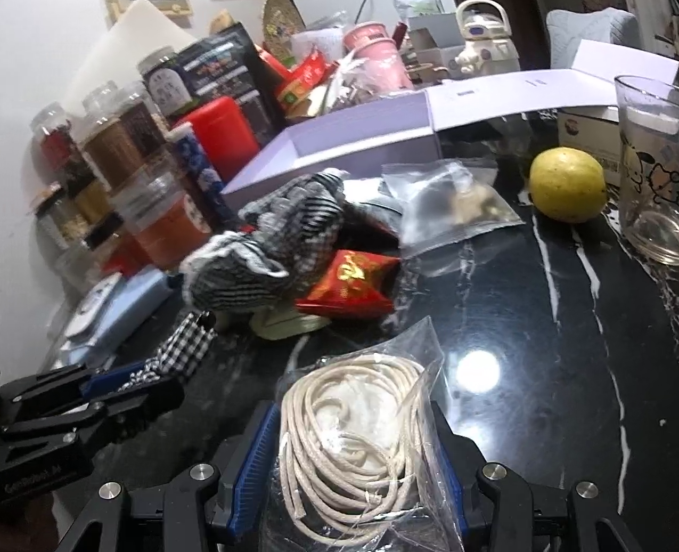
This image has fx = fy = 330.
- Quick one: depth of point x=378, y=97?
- Approx. 0.473 m.
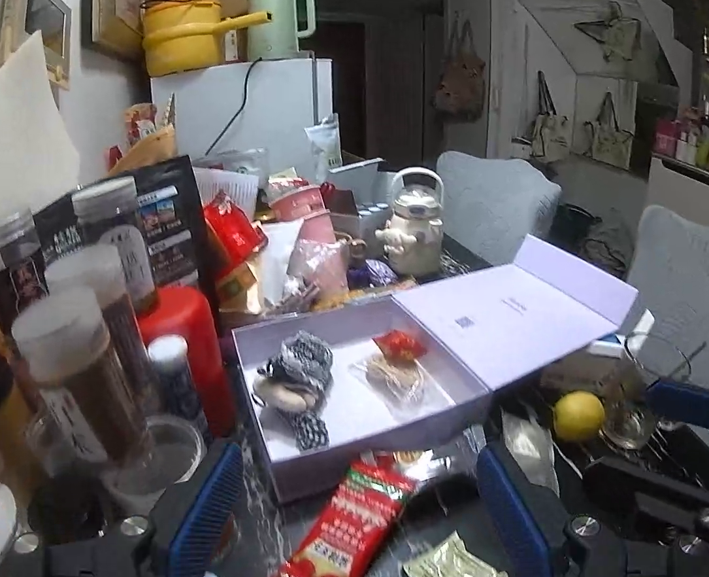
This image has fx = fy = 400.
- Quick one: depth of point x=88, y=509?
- Approx. 0.193 m.
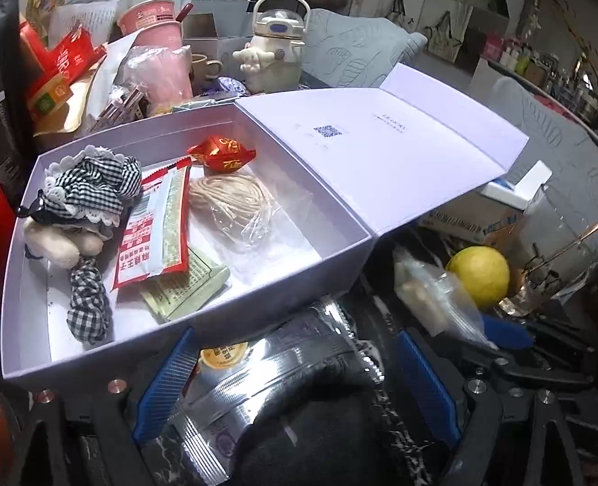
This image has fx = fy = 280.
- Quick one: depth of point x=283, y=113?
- Approx. 0.247 m.
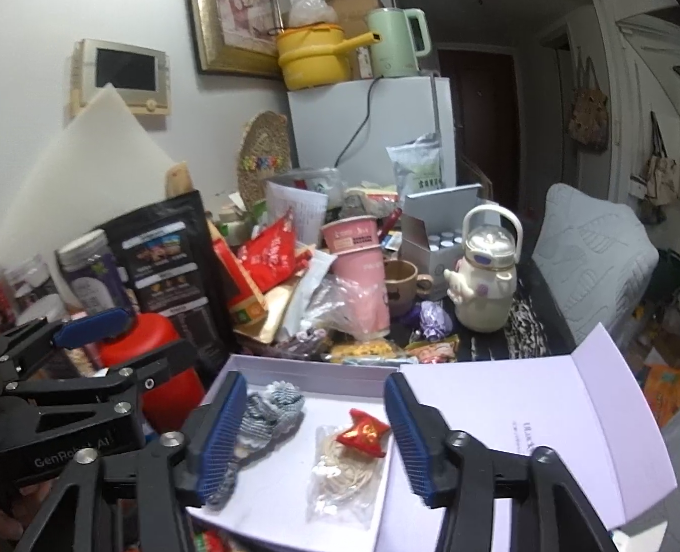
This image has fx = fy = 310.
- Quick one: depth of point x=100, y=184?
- Approx. 0.374 m.
